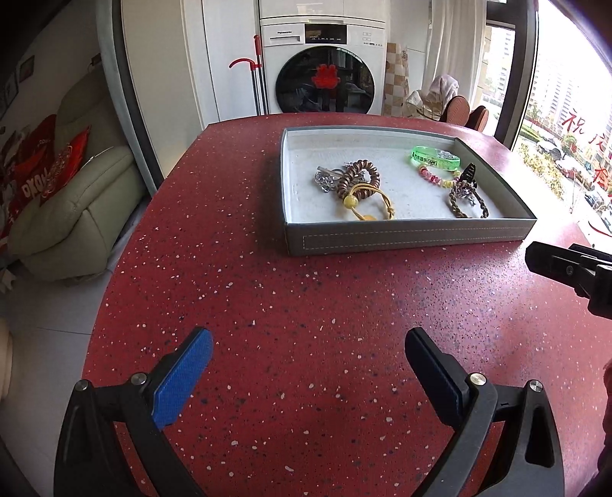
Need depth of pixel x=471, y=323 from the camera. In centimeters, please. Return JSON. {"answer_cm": 15.0}
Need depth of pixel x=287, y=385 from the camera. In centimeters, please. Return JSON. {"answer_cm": 13.3}
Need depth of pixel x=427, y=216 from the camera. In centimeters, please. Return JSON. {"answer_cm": 22.0}
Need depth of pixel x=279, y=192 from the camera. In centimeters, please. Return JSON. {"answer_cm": 25.4}
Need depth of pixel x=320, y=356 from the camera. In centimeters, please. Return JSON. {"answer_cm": 14.5}
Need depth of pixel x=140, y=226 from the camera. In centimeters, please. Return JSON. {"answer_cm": 23.6}
